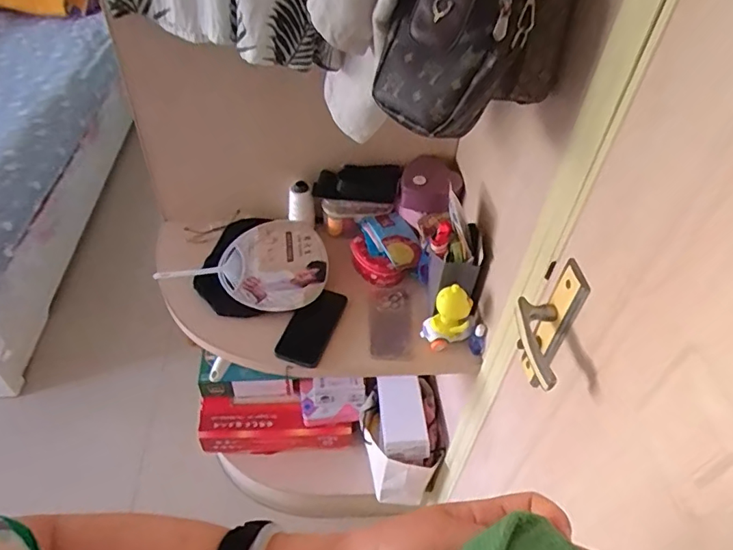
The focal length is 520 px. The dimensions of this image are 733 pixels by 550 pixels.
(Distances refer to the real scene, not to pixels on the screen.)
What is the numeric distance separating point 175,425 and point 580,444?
1.419 metres

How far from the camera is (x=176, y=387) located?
66.09 inches

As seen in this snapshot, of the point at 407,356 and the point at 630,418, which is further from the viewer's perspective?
the point at 407,356

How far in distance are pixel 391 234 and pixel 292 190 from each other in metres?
0.209

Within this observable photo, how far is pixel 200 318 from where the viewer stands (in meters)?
0.909

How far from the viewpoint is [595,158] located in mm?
538

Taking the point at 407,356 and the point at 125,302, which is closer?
the point at 407,356

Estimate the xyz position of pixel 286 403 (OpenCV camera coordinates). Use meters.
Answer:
(-0.198, 0.318, 1.277)

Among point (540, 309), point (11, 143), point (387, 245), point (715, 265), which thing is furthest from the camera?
point (11, 143)

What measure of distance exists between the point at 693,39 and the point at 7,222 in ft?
5.064

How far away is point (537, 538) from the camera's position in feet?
0.893

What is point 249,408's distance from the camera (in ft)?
4.176

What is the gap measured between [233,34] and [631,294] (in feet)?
1.914

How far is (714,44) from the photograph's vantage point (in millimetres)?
385

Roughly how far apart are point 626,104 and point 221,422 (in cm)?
107.0

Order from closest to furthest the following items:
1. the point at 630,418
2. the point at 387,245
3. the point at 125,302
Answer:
the point at 630,418 < the point at 387,245 < the point at 125,302

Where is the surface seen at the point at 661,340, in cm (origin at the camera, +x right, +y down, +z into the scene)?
(25.0, 5.5, 45.2)

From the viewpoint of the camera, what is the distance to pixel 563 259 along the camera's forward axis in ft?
2.001

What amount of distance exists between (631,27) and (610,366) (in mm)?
315

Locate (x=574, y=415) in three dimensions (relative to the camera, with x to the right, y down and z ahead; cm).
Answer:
(23.4, 15.9, 60.0)

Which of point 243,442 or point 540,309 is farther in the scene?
point 243,442

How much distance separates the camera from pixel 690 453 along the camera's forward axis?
420mm

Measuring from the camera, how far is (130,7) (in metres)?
0.770
